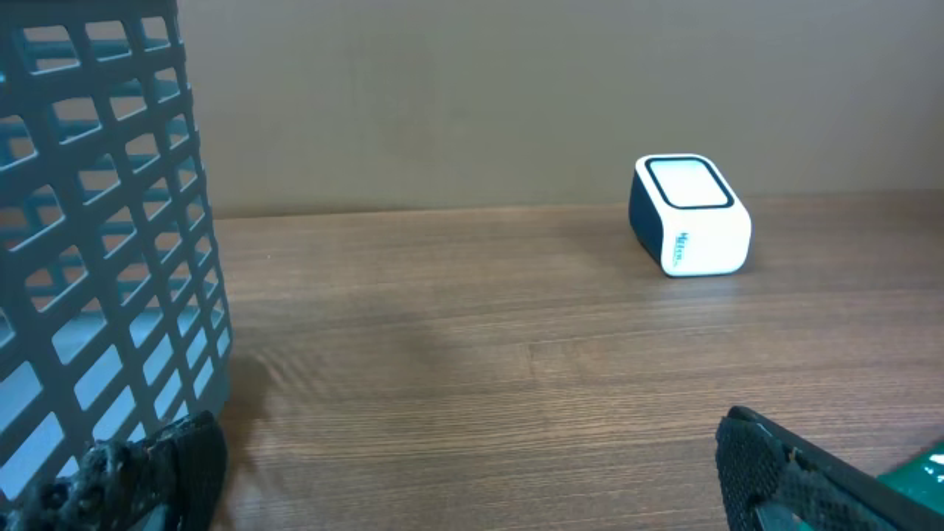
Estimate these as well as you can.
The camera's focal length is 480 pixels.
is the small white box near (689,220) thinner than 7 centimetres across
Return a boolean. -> false
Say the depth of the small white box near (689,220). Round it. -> 0.45 metres
